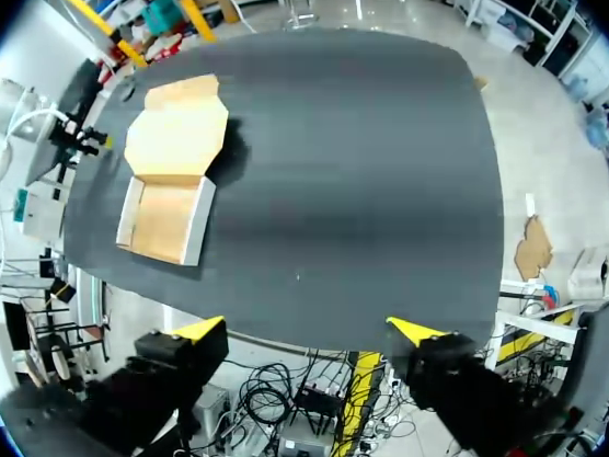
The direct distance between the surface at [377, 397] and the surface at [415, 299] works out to 99 centimetres.
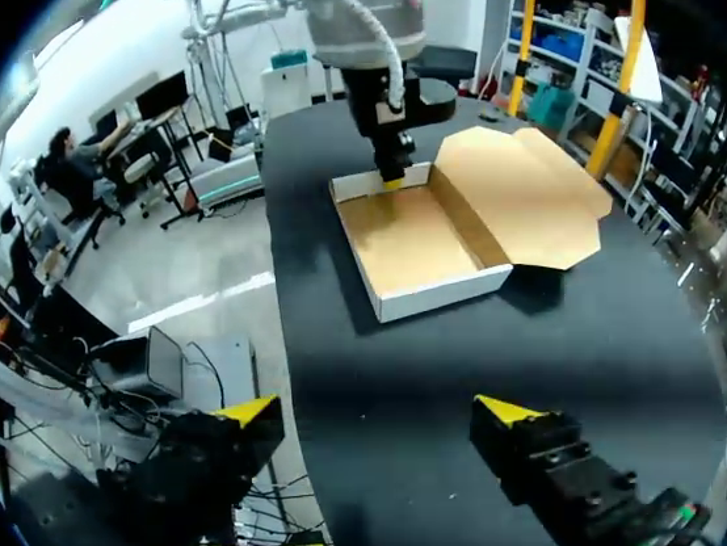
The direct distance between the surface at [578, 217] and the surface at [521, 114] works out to 281 centimetres.
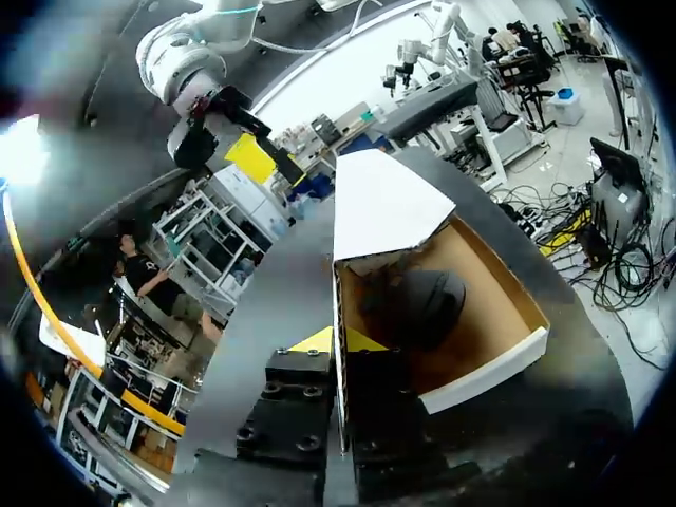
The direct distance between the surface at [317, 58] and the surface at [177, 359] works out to 668 centimetres.
